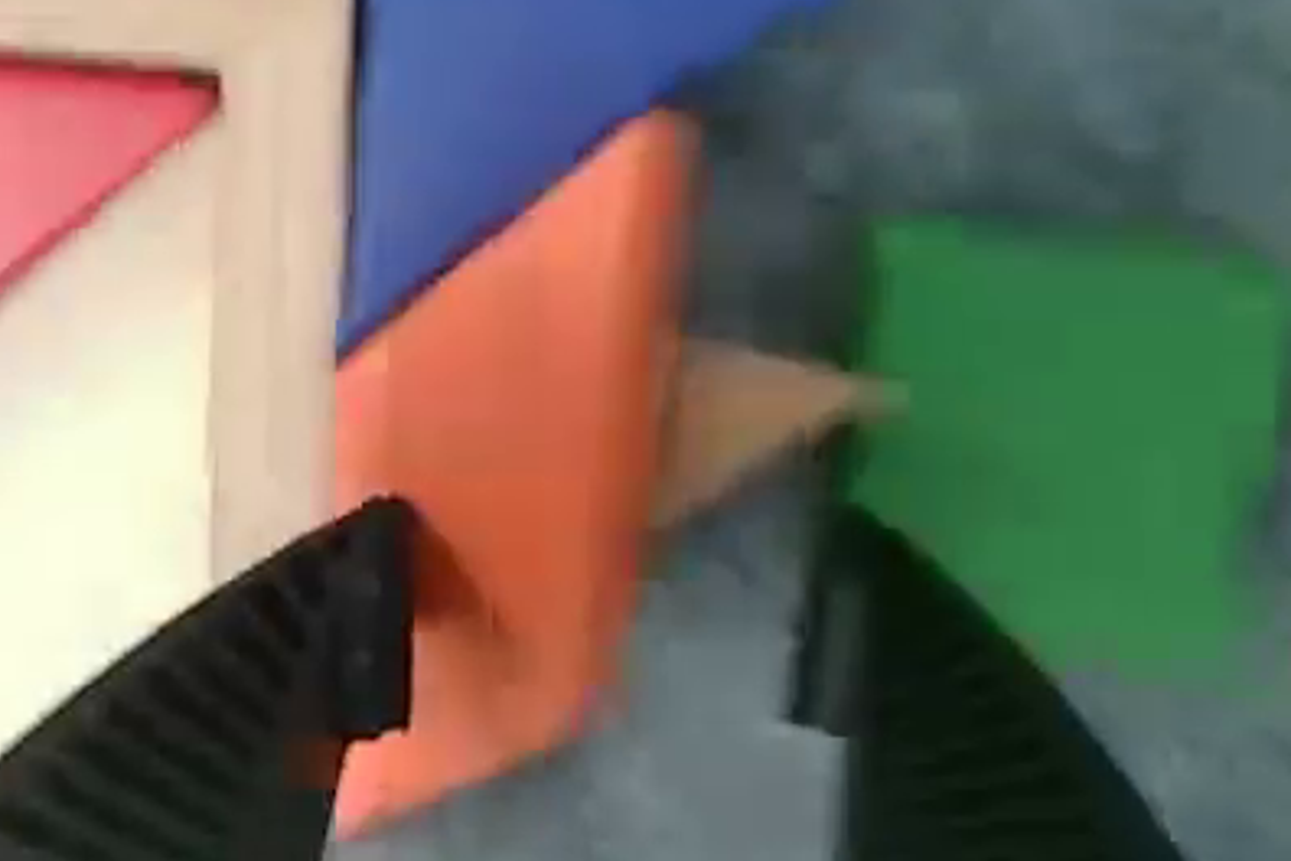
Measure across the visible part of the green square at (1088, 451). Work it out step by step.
Physical size ~ 3.3 cm
Endpoints: (874, 424), (1268, 474)
Size in pixels = sqrt((1268 - 874)**2 + (474 - 424)**2) = 397 px
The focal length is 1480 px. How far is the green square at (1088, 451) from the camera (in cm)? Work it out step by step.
Distance = focal length * physical size / size in pixels = 1480 * 3.3 / 397 = 12.3 cm
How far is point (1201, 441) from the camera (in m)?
0.122
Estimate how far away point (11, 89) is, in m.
0.113
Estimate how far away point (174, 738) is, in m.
0.095
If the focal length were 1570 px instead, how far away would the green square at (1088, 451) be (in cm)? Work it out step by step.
Distance = focal length * physical size / size in pixels = 1570 * 3.3 / 397 = 13.1 cm
